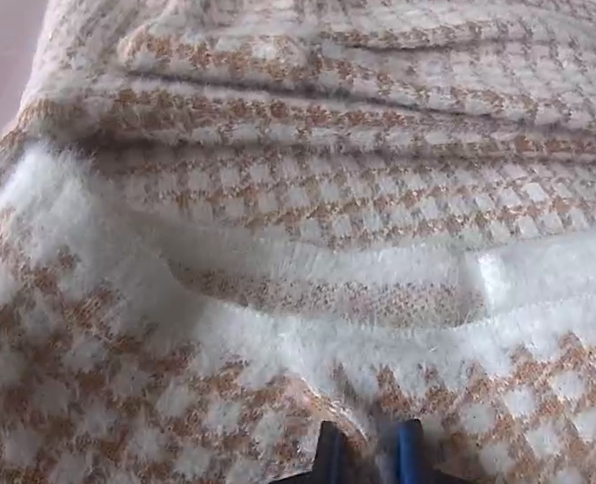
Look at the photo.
(1) How far back from the lens is point (x=71, y=172)?
A: 84 mm
B: 138 mm
Solution: B
(2) How far back from the lens is point (x=46, y=453)?
A: 23 mm
B: 108 mm
C: 236 mm
D: 49 mm
Solution: B
(3) How far back from the lens is point (x=312, y=353)?
A: 263 mm
B: 33 mm
C: 132 mm
D: 66 mm
Solution: C
(4) How far back from the lens is point (x=107, y=153)?
A: 175 mm
B: 25 mm
C: 92 mm
D: 48 mm
Solution: A
